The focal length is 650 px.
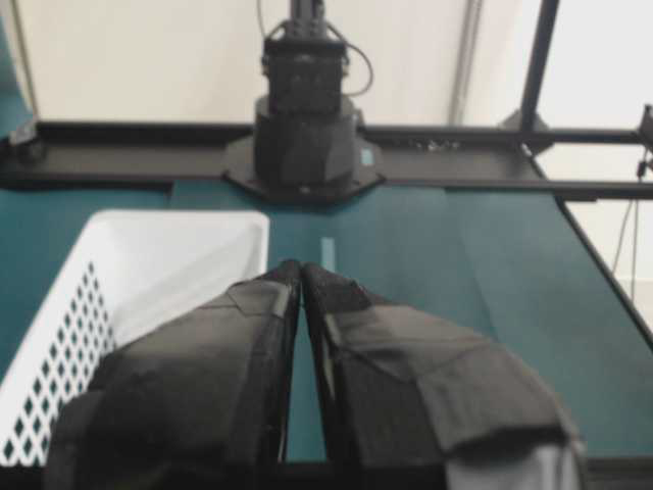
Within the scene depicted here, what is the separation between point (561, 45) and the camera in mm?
1214

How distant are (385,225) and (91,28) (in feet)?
2.69

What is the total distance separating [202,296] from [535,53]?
511 millimetres

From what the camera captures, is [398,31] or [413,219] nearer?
[413,219]

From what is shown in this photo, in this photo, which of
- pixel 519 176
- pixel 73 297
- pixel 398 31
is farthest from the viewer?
pixel 398 31

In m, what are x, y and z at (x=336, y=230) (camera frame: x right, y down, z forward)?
(0.022, -0.011, 0.657)

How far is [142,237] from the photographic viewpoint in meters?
0.48

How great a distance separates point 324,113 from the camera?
66.9 centimetres

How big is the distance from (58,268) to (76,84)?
798 millimetres

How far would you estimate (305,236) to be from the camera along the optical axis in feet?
2.09

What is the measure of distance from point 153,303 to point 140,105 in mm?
867

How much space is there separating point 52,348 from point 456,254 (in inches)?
14.85

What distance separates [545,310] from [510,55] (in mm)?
768

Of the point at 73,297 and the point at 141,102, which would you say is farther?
the point at 141,102

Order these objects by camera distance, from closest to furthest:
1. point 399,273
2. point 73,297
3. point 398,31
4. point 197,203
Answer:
point 73,297 < point 399,273 < point 197,203 < point 398,31

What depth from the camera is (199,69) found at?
1.25 m

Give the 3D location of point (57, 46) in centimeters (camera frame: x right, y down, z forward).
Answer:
(-48.8, -36.9, 122.8)

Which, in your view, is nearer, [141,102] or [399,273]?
[399,273]

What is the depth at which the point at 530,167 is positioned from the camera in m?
0.77

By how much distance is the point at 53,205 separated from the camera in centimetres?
69.0

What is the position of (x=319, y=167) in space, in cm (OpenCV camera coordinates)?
(0.5, -7.7, 68.3)

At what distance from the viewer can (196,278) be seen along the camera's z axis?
0.51m

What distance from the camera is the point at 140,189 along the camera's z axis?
716 millimetres
